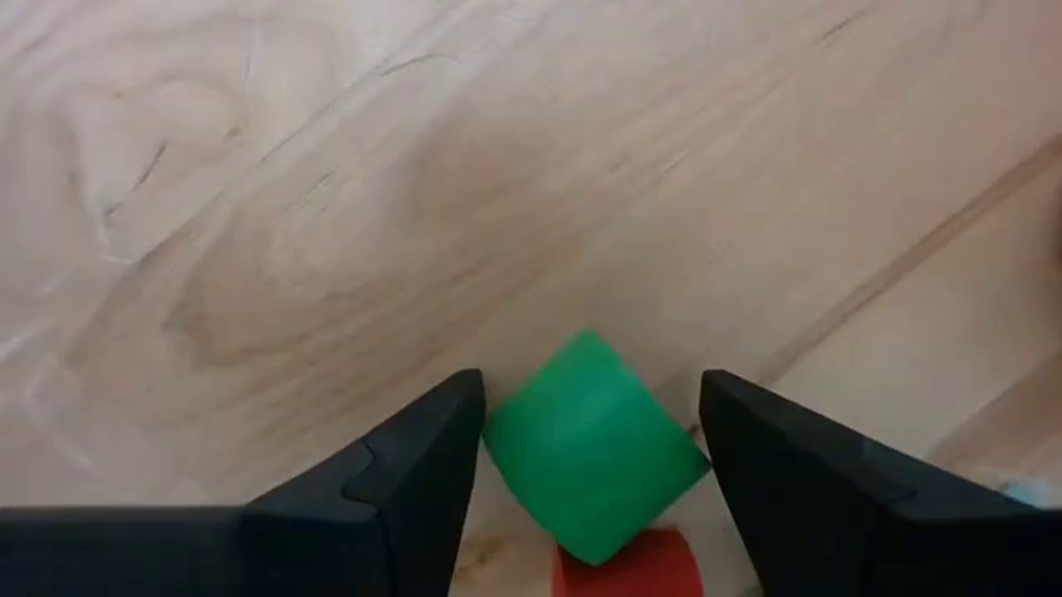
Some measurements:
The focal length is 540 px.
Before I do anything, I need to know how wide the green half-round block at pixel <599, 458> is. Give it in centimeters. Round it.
3 centimeters
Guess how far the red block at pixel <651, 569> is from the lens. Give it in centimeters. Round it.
11 centimeters
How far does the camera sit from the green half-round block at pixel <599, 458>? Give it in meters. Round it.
0.10 meters
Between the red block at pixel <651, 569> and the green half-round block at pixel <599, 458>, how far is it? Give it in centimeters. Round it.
3 centimeters
